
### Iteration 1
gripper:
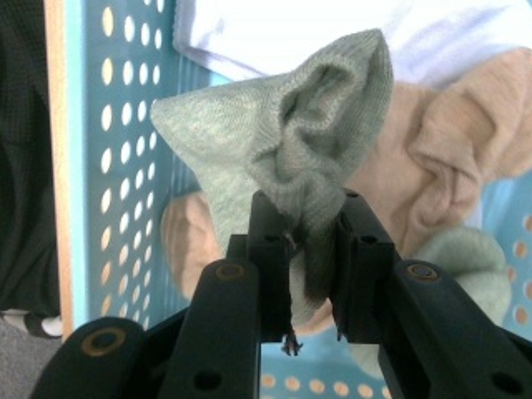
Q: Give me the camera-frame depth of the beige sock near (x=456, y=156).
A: approximately 0.161m
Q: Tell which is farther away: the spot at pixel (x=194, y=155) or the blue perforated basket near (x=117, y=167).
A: the blue perforated basket near (x=117, y=167)
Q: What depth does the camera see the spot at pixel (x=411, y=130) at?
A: approximately 0.168m

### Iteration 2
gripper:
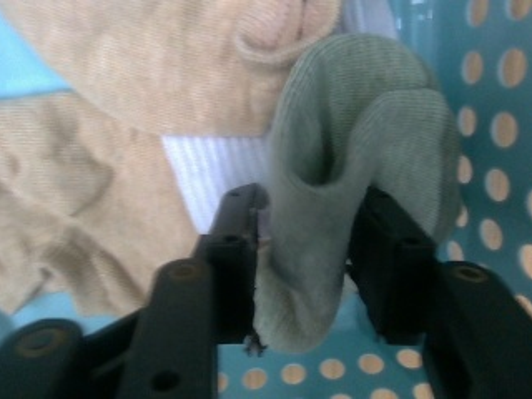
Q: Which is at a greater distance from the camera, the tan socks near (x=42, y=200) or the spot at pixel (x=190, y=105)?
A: the tan socks near (x=42, y=200)
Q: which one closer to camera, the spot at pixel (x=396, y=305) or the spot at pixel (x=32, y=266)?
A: the spot at pixel (x=396, y=305)
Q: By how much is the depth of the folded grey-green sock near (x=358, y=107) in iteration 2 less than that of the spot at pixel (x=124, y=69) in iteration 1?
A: 0.048m
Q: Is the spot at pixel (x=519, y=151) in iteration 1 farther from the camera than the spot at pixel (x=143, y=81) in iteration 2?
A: yes
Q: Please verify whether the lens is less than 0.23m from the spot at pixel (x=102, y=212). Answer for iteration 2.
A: yes
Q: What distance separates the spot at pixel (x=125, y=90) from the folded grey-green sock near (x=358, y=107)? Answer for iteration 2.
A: approximately 0.066m
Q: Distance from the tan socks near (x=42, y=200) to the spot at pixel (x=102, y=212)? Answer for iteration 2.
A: approximately 0.020m
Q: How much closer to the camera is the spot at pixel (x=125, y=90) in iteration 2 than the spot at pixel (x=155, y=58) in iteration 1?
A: 0.051m
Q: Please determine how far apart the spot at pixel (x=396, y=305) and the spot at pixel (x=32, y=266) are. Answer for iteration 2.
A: approximately 0.122m
